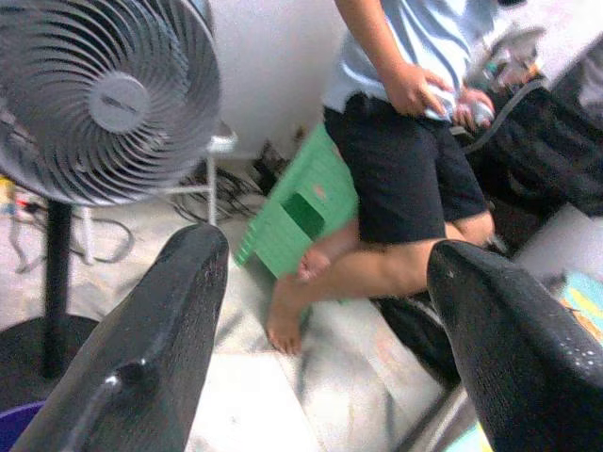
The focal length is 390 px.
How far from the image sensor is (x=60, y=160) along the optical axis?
1.274 feet

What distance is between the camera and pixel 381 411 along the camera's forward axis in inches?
41.27

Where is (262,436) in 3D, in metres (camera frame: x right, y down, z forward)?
(-0.097, 0.468, 0.845)

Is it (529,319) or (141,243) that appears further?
(141,243)

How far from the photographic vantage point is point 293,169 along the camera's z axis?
1062 mm

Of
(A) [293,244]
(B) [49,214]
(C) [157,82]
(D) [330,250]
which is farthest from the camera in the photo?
(A) [293,244]

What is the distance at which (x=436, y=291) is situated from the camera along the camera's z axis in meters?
0.102

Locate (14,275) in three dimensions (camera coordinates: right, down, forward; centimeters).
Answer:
(-67.8, 11.3, 87.8)

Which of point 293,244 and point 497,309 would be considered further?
point 293,244

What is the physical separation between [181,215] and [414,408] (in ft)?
3.116

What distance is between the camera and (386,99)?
2.687 ft

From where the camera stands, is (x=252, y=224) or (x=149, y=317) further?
(x=252, y=224)

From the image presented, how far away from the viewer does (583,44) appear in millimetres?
1129

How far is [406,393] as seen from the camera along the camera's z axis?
1.140 meters

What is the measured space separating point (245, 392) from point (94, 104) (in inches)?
29.32

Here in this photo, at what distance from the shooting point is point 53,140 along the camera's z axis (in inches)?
14.80

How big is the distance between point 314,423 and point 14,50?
0.913 metres

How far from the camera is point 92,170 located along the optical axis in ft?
1.341

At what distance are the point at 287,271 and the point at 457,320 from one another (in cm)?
101.4

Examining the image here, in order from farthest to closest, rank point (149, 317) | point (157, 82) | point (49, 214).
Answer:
1. point (49, 214)
2. point (157, 82)
3. point (149, 317)

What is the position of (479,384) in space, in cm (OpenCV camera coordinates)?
(3.5, 3.2, 7.8)

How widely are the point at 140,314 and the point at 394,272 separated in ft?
2.493

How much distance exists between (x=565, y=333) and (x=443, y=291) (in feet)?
0.122
